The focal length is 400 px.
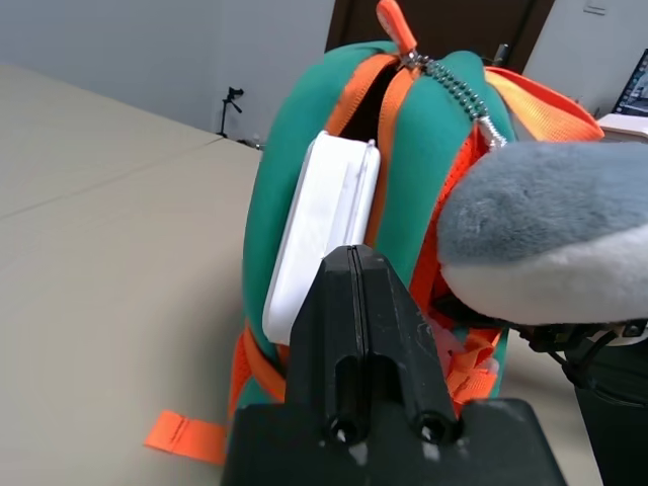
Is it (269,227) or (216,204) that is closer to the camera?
(269,227)

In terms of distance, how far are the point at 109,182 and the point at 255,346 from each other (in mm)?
418

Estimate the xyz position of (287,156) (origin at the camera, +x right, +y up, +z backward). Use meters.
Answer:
(-0.017, 0.040, -0.184)

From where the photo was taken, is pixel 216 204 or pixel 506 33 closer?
pixel 216 204

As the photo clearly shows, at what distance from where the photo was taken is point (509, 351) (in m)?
0.41

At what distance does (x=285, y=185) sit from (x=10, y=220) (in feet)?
1.19

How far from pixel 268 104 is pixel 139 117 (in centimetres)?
170.5

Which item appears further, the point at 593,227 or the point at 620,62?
the point at 620,62

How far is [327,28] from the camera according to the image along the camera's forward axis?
2.11 metres

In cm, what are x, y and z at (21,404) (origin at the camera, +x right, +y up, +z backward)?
(-18.8, -10.0, -24.7)

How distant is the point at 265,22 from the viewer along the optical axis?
7.158ft

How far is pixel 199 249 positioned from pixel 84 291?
12.6 cm

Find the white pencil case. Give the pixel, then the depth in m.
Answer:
(322, 233), 0.163 m

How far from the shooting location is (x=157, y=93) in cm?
196.7

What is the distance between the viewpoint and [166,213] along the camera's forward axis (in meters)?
0.49

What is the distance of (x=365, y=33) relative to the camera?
6.812 feet

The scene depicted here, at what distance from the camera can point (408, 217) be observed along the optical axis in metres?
0.17

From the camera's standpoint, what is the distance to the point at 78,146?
58.8 cm
